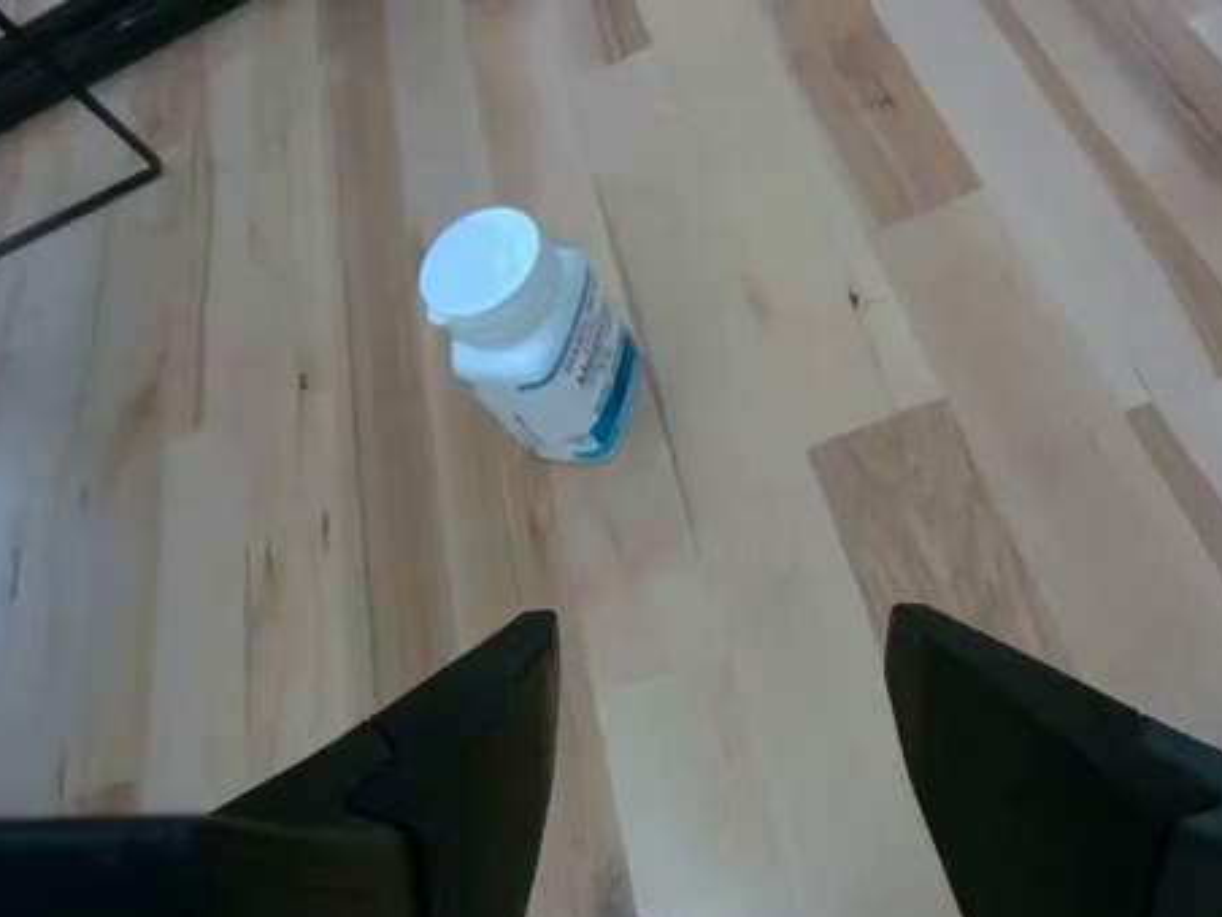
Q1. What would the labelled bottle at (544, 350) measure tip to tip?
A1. about 3.5 inches

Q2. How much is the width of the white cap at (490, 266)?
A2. about 1.6 inches

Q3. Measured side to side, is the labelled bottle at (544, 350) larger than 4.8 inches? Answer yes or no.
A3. no

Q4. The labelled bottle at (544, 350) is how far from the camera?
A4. about 10.2 inches

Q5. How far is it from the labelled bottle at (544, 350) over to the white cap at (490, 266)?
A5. about 1.1 inches

